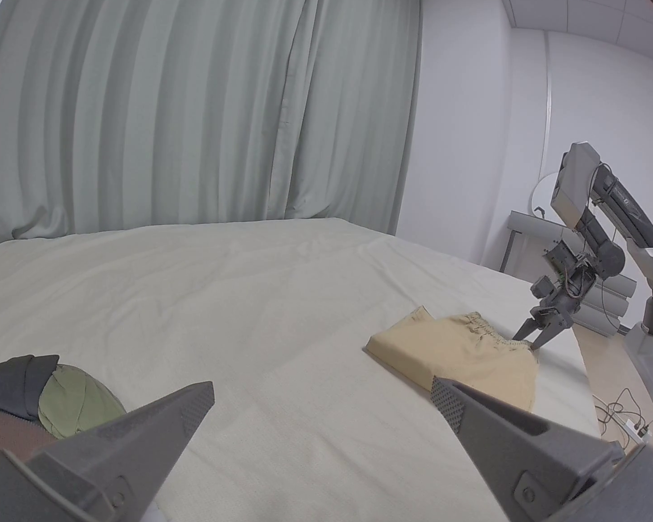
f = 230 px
The spot at pixel (192, 239) is it farther from camera than the spot at pixel (422, 386)? Format: JSON Answer: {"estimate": true}
Depth of the spot at pixel (500, 299) from the viewer? Give it in mm. Format: JSON Answer: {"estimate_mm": 627}
In terms of depth, which comes first from the camera: the spot at pixel (384, 253) or the spot at pixel (511, 145)? Format: JSON Answer: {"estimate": "spot at pixel (384, 253)"}
